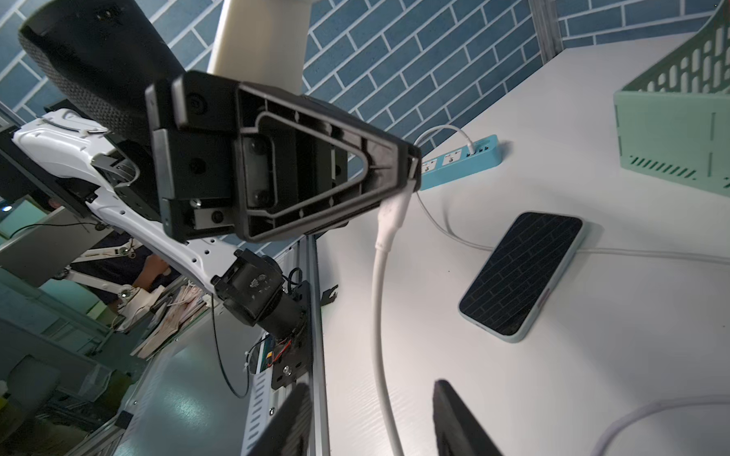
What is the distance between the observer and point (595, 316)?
23.6cm

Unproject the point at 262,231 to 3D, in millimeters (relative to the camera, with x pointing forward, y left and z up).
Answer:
(118, 44, -2)

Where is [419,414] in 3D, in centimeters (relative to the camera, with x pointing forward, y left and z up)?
(26.2, -5.3, -16.9)

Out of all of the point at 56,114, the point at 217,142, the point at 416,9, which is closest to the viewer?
the point at 217,142

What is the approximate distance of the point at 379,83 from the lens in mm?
632

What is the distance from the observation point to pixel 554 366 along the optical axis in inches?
8.96

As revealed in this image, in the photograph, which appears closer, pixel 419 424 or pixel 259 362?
pixel 419 424

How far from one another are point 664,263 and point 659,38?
18.76 inches

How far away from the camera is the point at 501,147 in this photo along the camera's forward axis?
1.664 ft

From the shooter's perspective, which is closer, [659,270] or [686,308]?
[686,308]

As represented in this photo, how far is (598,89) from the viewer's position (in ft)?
1.516

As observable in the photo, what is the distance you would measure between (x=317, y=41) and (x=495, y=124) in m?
0.403

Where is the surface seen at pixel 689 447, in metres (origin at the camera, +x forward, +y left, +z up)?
(0.161, -0.194, -0.123)

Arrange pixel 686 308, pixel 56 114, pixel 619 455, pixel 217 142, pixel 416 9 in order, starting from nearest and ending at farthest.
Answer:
pixel 217 142 → pixel 619 455 → pixel 686 308 → pixel 56 114 → pixel 416 9

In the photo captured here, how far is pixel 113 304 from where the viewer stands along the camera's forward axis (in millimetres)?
1056

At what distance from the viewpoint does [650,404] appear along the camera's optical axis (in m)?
0.181

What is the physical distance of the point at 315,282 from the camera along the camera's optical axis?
0.541 m

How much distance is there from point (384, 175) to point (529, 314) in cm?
24.1

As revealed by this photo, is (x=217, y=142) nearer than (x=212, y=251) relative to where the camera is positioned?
Yes

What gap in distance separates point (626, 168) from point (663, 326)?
18.6cm

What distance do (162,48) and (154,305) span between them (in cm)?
106.4

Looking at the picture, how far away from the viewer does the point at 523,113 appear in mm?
546

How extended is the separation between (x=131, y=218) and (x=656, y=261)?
0.573 metres
